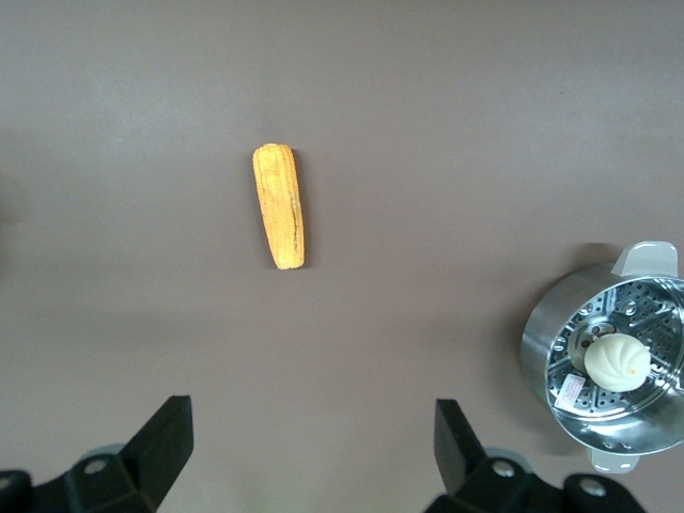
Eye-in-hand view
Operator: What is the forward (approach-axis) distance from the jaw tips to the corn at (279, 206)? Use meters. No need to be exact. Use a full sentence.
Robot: Along the gripper's pointing direction, the corn at (279, 206) lies ahead of the fingertips by 0.35 m.
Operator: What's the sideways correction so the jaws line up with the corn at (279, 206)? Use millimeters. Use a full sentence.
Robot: Measured sideways from the fingers, the position of the corn at (279, 206) is 64 mm left.
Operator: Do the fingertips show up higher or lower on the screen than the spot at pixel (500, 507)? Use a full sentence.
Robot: In the image, the fingertips appear higher than the spot at pixel (500, 507).
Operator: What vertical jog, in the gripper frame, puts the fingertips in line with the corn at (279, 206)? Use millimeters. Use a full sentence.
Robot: For the arm to point straight at the corn at (279, 206), its up/down shift in the gripper's own frame is 82 mm up.
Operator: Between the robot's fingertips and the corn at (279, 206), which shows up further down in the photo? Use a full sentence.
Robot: In the photo, the robot's fingertips appear further down.
